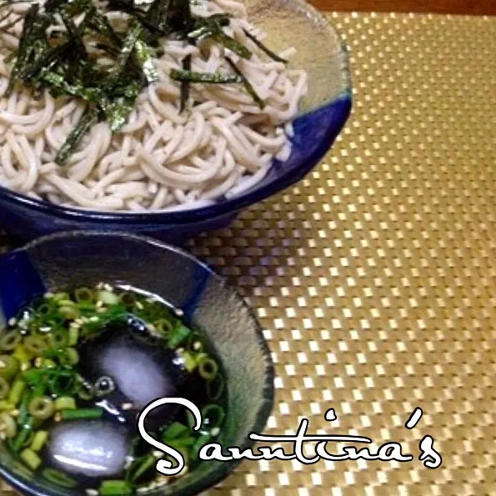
| the shredded nori strip at (204,77) depth estimate | 46.7 cm |
| camera-to-spot at (492,254) distance | 50.4 cm |
| the spot at (95,234) distance from lens | 41.0 cm |
| more remote of the ice cube at (133,368) and the spot at (359,167) | the spot at (359,167) |
| camera depth of the dark green seaweed at (185,83) | 46.9 cm |
| d(the dark green seaweed at (185,83), the shredded nori strip at (204,77)) | 0.8 cm |
| the spot at (86,393) depth (from camera) | 39.9 cm |
| point-to-point distance the spot at (95,234)–the spot at (492,254) | 19.0 cm |
